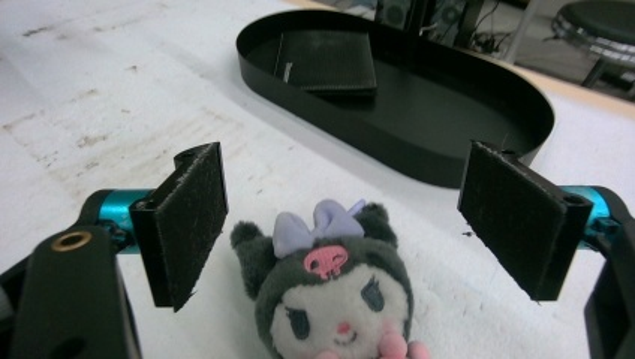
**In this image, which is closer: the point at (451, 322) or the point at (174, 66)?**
The point at (451, 322).

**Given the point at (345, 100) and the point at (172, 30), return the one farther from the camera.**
The point at (172, 30).

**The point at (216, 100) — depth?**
~29.7 cm.

